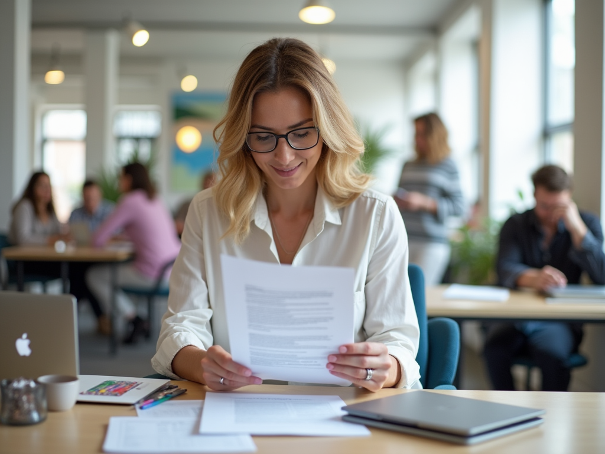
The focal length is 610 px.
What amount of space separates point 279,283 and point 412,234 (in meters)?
3.21

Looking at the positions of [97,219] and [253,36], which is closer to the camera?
[97,219]

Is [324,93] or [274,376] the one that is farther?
[324,93]

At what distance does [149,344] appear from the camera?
5305 mm

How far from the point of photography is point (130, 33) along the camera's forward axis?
229 inches

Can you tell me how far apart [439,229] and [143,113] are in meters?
8.65

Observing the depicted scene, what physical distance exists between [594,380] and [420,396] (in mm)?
2648

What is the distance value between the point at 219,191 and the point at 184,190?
30.5 ft

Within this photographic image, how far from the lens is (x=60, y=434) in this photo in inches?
41.7

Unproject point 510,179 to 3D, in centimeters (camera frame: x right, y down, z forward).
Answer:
(193, -44, 565)

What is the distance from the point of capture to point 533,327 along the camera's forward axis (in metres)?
3.00

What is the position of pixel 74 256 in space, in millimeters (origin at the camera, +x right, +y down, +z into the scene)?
(-1745, 229, 4684)

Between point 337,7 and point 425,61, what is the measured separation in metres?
2.33

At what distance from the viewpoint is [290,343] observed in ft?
3.81

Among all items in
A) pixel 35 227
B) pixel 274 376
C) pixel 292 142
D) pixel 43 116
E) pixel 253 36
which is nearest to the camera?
pixel 274 376

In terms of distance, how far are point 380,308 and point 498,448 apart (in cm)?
57

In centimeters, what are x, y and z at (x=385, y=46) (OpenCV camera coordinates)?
(134, -291, 984)

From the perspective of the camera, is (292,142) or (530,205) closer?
(292,142)

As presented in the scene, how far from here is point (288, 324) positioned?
3.74ft

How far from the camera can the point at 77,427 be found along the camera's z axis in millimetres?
1099

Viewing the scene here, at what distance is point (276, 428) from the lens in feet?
3.53

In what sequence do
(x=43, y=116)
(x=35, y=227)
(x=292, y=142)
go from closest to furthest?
1. (x=292, y=142)
2. (x=35, y=227)
3. (x=43, y=116)

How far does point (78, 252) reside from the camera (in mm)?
4840
